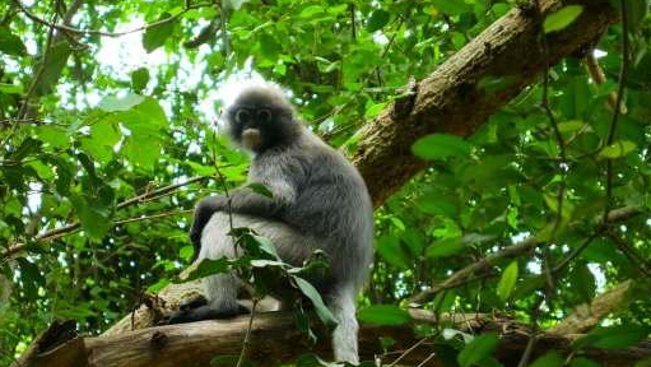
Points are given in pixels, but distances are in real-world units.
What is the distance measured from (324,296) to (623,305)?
101 inches

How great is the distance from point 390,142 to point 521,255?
3159mm

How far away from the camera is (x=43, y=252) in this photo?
3838mm

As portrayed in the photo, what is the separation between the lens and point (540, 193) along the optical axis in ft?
7.61

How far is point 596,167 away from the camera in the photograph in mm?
2265

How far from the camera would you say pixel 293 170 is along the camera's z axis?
5.76 metres

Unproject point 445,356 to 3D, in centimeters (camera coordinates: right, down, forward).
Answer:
(31, 44, 226)

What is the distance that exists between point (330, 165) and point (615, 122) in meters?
3.74

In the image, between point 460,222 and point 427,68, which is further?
point 427,68

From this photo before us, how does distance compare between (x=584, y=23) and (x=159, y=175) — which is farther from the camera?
(x=159, y=175)

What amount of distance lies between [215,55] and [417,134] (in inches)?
70.9

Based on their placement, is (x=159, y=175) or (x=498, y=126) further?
(x=159, y=175)

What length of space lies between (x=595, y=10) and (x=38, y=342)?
10.4ft

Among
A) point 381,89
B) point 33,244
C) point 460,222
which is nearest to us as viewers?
point 460,222

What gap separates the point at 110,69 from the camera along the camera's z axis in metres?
9.48

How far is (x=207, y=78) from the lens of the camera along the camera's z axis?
32.8ft

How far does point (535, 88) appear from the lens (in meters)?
4.94

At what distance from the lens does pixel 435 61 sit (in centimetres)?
606

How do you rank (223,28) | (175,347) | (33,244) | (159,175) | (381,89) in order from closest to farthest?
1. (223,28)
2. (33,244)
3. (175,347)
4. (381,89)
5. (159,175)

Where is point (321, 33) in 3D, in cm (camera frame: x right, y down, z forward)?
(-3, -104, 607)

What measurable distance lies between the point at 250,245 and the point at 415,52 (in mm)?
3450

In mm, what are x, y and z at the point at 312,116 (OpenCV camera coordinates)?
(-96, -504, 6581)

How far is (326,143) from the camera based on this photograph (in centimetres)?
646
